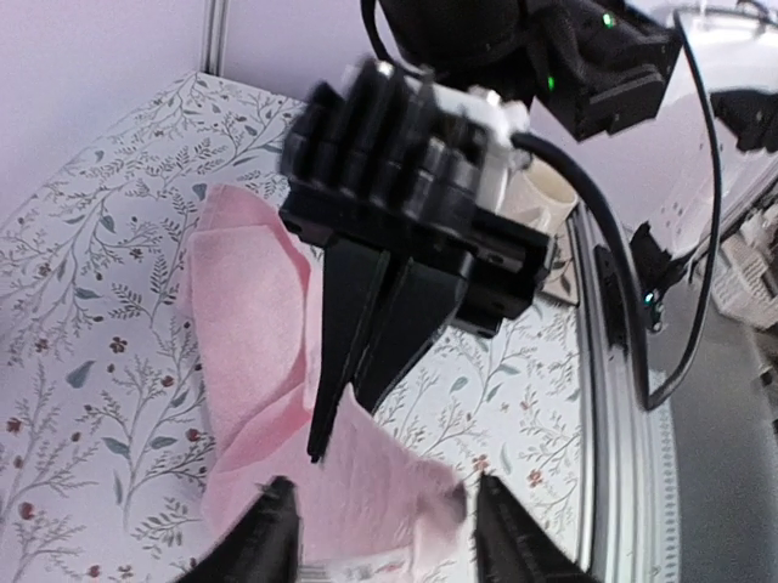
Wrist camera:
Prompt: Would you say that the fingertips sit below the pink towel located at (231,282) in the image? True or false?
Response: True.

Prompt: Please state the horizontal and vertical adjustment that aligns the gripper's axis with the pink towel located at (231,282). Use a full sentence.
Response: The sideways and vertical offset from the gripper's axis to the pink towel located at (231,282) is 6.1 in left and 3.1 in down.

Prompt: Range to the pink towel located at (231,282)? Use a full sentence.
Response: From the viewpoint of this photo, the pink towel is 15.6 in away.

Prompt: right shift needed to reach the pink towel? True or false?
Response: False

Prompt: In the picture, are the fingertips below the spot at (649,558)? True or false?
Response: False.

